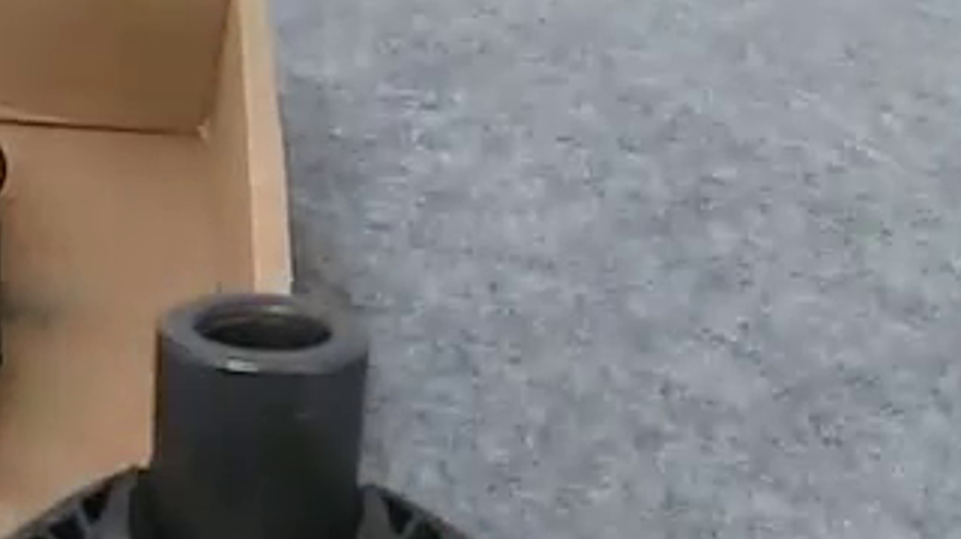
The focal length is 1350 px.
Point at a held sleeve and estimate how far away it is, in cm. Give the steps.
Pixel: (252, 507)
Edge pixels: (153, 512), (360, 514)
Span in pixels = sqrt((360 - 153)**2 + (514 - 512)**2) = 207 px
Physical span ~ 1.8 cm
Distance = focal length * physical span / span in pixels = 1350 * 1.8 / 207 = 11.7 cm
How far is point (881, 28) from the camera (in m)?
0.42
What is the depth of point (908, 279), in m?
0.34
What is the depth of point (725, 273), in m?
0.34
